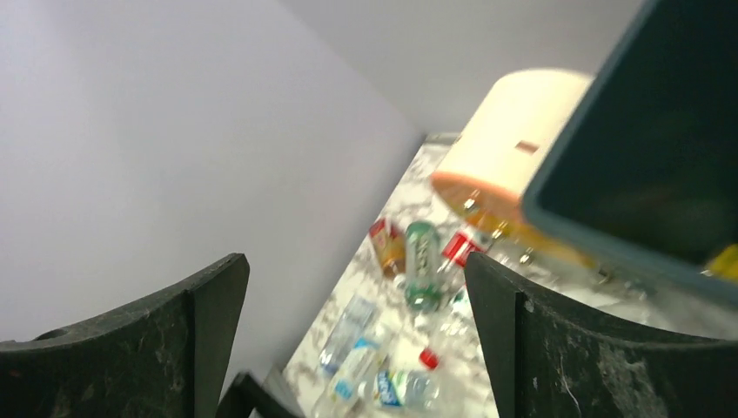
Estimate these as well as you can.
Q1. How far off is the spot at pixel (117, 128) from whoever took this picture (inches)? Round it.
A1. 29 inches

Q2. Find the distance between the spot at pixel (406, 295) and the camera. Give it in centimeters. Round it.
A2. 69 centimeters

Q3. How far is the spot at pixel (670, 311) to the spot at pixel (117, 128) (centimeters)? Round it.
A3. 94 centimeters

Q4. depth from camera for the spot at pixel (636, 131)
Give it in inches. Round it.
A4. 11 inches

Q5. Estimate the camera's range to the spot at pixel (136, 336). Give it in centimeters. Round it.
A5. 8 centimeters

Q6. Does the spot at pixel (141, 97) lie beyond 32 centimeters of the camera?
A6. yes

